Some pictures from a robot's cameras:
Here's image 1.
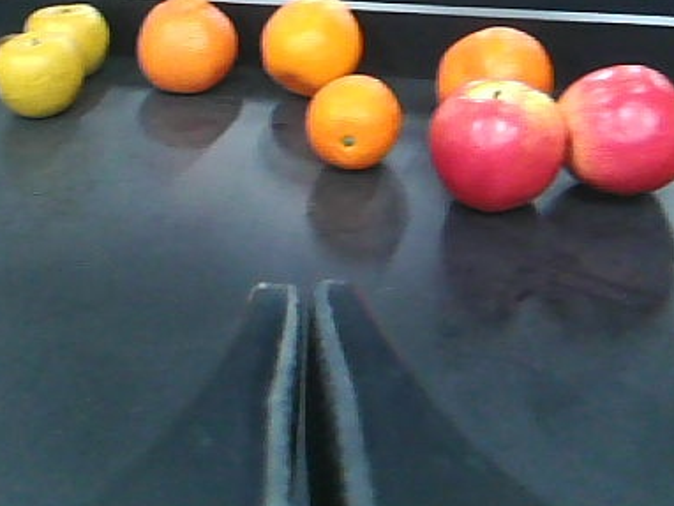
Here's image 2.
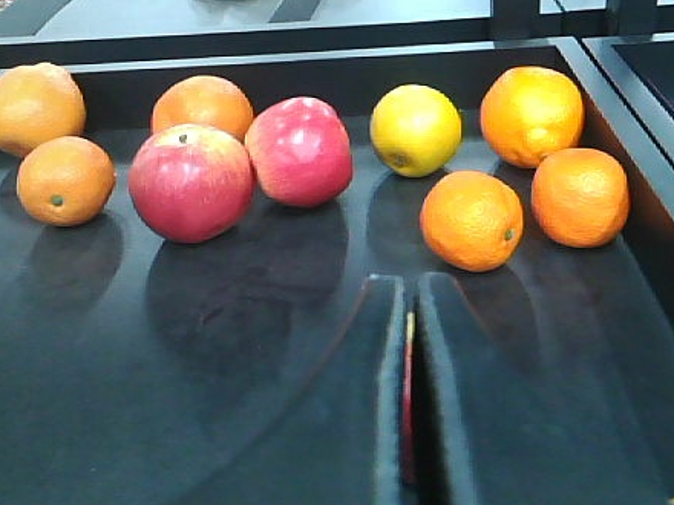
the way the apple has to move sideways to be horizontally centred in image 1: left.
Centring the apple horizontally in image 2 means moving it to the right.
